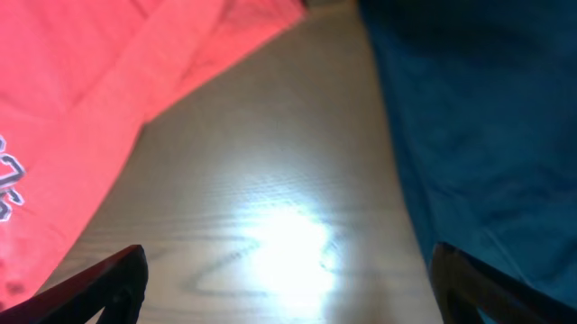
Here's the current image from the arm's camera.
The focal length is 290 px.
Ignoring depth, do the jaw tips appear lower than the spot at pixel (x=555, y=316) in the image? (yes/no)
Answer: No
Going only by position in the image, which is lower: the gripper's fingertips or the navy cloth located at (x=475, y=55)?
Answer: The gripper's fingertips
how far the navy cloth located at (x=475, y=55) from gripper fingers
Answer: 20.2 centimeters
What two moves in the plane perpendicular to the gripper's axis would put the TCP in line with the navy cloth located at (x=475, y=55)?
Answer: 13.1 centimeters to the right; 5.4 centimeters up
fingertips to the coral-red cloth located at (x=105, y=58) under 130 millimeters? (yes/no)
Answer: No
